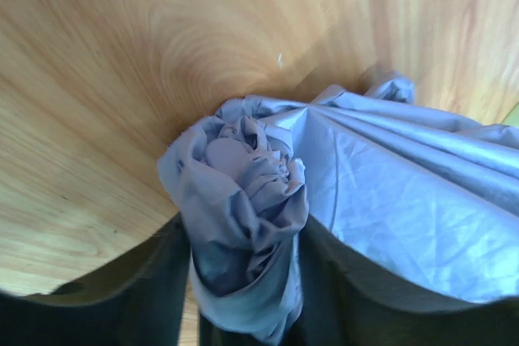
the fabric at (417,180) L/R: right
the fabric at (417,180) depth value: 16.9 centimetres
